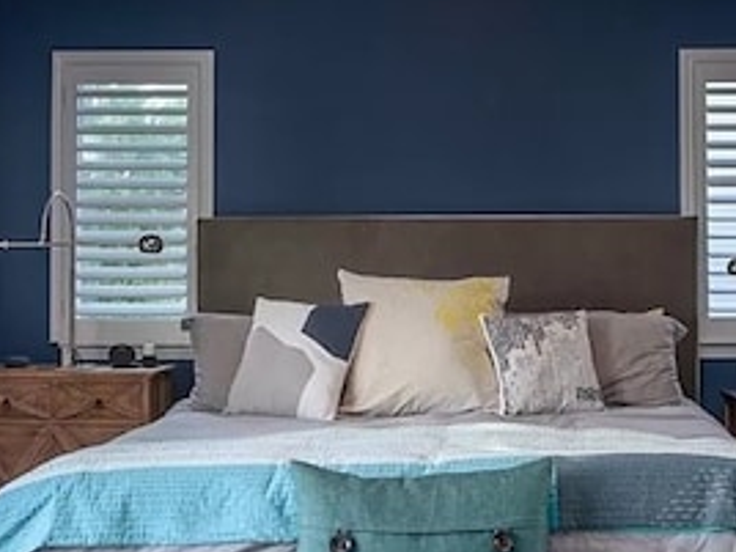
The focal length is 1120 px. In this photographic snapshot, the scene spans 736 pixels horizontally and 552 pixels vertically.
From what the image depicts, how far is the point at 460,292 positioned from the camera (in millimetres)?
4217

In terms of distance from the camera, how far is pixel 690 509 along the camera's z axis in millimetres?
2648

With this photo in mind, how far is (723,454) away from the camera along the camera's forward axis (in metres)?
2.77

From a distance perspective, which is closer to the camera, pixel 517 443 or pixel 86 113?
pixel 517 443

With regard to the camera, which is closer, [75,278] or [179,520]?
[179,520]

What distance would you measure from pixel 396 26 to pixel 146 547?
289 centimetres

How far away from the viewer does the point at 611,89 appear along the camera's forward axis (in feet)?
15.9

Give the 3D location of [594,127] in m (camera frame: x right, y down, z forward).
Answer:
(1.00, -0.65, 4.84)

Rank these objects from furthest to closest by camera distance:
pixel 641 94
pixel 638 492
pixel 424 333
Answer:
1. pixel 641 94
2. pixel 424 333
3. pixel 638 492

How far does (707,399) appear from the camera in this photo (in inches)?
188

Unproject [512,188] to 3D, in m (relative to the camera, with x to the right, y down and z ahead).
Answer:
(0.64, -0.39, 4.88)

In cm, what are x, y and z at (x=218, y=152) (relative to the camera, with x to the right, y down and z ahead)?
(-65, -54, 501)

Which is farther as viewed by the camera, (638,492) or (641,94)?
(641,94)

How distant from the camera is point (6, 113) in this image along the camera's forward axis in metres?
5.12

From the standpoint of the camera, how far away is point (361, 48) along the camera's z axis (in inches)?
195

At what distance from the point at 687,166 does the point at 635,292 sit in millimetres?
627

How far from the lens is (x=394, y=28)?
195 inches

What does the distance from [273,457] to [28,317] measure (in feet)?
8.33

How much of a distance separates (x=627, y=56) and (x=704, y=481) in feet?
8.67

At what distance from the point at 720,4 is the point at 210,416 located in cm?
282

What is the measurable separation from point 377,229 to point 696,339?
1444mm

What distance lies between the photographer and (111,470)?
9.33 ft

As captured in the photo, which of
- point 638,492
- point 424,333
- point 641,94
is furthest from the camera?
point 641,94
